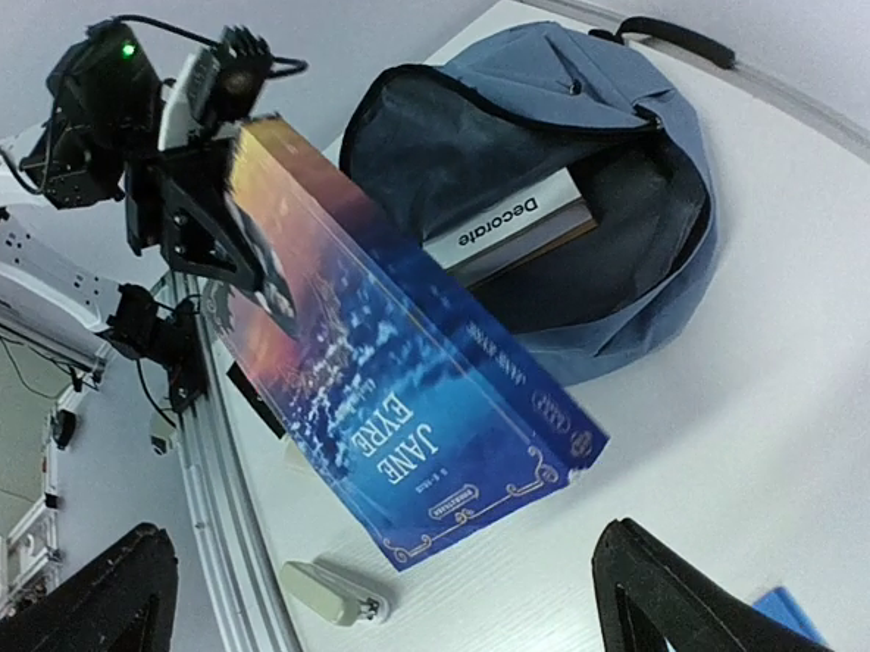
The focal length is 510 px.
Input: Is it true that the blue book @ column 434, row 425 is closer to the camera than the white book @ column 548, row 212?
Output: yes
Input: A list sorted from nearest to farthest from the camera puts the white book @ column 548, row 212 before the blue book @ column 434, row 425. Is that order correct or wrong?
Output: wrong
